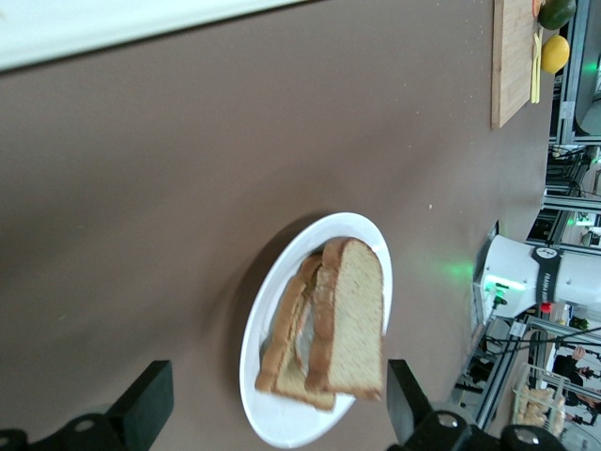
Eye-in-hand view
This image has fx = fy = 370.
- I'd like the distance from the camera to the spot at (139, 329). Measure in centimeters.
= 23.4
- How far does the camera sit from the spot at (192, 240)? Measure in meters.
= 0.253
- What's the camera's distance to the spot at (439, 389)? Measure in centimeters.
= 73.8
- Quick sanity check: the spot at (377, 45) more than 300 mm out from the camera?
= Yes.
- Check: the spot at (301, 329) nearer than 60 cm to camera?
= Yes.
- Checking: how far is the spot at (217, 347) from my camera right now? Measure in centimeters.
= 28.3
